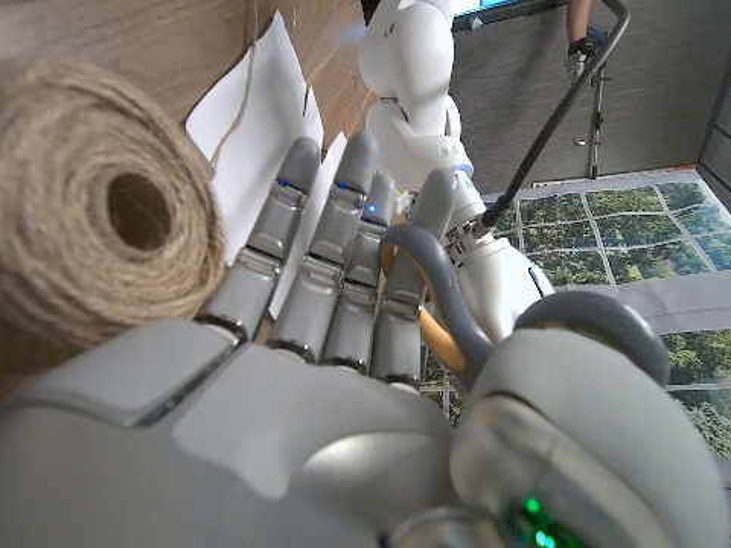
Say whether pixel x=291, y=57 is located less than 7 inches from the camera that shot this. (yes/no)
No
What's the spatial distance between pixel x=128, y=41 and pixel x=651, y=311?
36.6 inches
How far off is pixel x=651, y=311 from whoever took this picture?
27.4 inches
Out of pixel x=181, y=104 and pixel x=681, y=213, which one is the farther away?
Pixel x=681, y=213
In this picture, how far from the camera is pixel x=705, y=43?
59.1 inches
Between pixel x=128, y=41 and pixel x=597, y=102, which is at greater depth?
Pixel x=597, y=102
